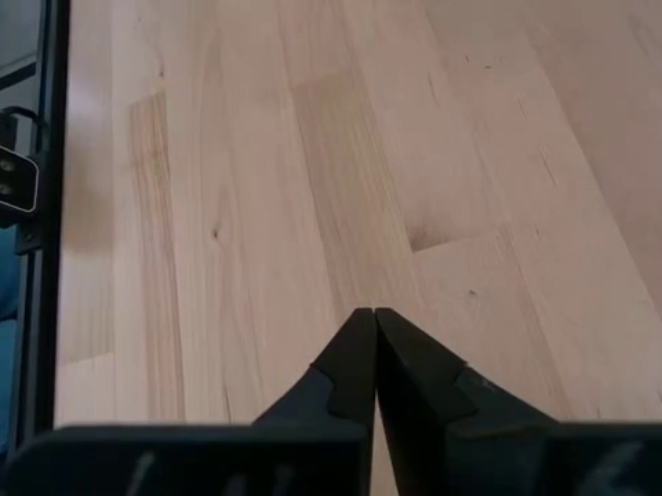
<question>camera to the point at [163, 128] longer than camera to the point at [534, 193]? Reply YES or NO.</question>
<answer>YES.</answer>
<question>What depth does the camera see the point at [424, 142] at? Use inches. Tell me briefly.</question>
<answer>Roughly 9.8 inches from the viewpoint.</answer>
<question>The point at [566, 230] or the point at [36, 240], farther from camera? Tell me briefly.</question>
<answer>The point at [36, 240] is further.</answer>
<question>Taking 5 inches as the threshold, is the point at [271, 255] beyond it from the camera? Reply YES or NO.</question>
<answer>YES.</answer>
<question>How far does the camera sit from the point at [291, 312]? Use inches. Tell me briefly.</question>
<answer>It's roughly 9.5 inches from the lens.</answer>
